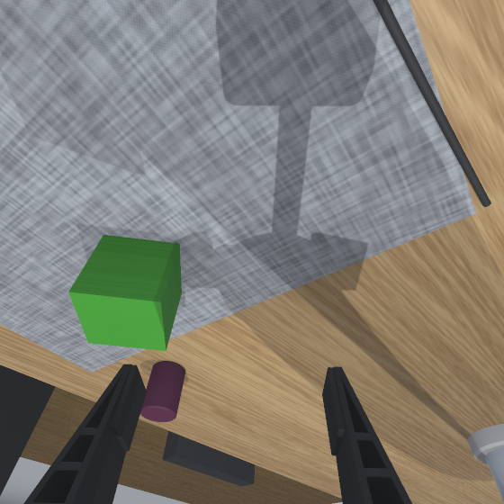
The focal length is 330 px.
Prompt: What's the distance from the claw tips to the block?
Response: 10.2cm.

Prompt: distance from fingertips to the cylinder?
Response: I estimate 22.6cm.

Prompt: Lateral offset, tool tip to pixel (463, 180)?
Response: Maybe 12.4cm right.

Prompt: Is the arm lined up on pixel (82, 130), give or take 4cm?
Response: no

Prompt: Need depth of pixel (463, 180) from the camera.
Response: Pixel (463, 180) sits about 18.8cm away.

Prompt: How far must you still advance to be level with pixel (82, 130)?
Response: Pixel (82, 130): 11.4cm.

